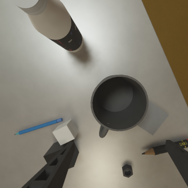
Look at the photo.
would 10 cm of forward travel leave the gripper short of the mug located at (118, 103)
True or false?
True
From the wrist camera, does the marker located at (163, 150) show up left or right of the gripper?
Hmm, right.
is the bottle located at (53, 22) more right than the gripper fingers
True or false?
False
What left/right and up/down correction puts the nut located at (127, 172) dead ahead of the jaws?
4.2 cm to the right and 21.1 cm down.
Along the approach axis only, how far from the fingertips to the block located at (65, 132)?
Approx. 13.9 cm.
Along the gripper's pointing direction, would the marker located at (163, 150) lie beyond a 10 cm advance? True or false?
True
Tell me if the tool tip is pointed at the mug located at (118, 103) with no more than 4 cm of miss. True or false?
True
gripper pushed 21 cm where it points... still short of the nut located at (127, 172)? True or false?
False
